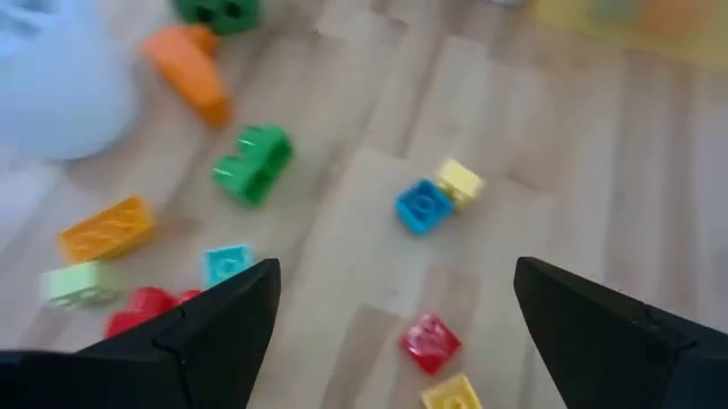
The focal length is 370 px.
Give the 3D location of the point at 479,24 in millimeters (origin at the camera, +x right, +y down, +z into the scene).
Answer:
(117, -192, 382)

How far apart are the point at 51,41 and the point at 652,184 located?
18.43 inches

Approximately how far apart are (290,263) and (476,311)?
0.486 feet

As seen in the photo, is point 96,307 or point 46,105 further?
point 96,307

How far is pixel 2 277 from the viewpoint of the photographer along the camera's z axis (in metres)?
0.28

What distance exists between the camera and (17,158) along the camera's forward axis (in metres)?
0.31

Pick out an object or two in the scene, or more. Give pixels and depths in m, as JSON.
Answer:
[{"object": "green block", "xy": [253, 164], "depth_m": 0.284}, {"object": "red block", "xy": [429, 340], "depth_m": 0.256}]

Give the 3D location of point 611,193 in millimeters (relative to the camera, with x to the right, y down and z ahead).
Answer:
(213, -12, 318)

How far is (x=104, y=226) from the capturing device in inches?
10.84

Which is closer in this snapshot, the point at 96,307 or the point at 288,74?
the point at 96,307

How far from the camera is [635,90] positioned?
0.36 metres

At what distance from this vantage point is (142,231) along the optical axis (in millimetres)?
274

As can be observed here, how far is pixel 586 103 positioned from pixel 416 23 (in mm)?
186

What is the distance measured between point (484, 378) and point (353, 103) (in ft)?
0.83

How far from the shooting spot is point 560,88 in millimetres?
356

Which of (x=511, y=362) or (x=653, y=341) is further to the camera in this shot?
(x=511, y=362)

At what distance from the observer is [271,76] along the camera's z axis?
1.153 feet

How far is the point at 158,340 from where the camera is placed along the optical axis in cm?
6.1
